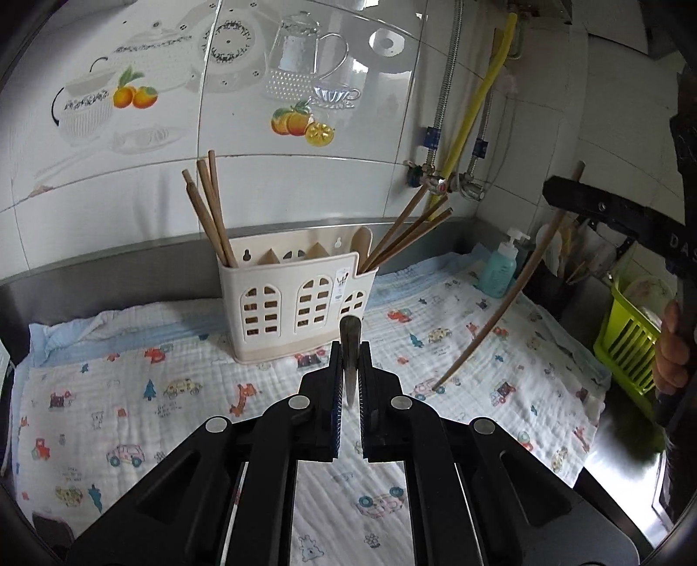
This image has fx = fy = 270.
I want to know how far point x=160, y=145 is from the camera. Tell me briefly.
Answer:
Maybe 9.6 inches.
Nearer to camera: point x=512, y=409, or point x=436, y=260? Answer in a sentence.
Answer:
I'd say point x=512, y=409.
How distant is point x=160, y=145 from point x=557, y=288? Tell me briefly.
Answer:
Roughly 30.2 inches in a straight line.
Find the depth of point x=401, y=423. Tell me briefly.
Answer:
2.9 inches, roughly.
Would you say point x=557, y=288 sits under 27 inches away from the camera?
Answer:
yes
